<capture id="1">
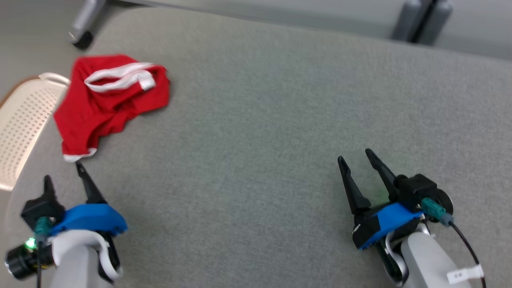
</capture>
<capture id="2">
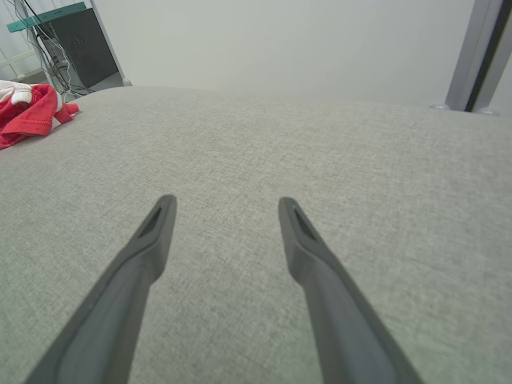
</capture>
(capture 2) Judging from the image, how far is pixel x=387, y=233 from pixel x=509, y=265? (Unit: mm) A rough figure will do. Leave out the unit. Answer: 49
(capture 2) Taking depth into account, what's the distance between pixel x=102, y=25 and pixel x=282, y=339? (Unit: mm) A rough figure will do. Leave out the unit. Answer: 1051
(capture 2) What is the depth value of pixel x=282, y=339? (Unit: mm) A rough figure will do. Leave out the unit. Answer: 103
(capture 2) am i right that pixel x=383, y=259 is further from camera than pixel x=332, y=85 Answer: no
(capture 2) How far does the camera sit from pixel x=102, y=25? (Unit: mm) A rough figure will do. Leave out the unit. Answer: 791
